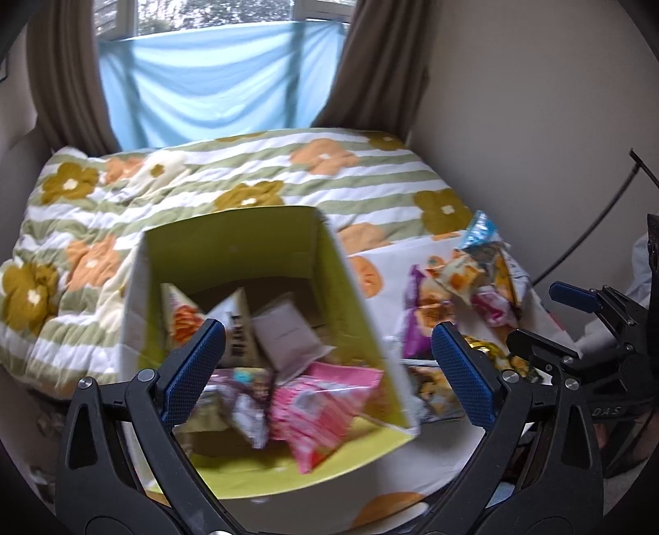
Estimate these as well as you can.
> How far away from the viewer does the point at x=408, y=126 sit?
~1.289 metres
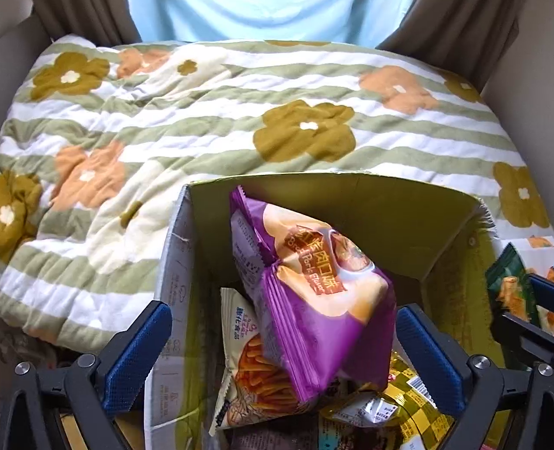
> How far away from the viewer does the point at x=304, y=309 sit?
~0.120 metres
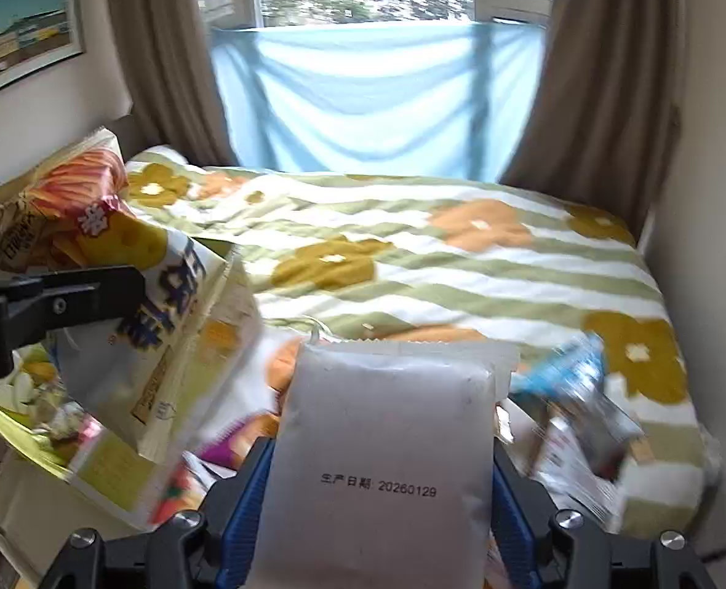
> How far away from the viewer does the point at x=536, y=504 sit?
~0.072 metres
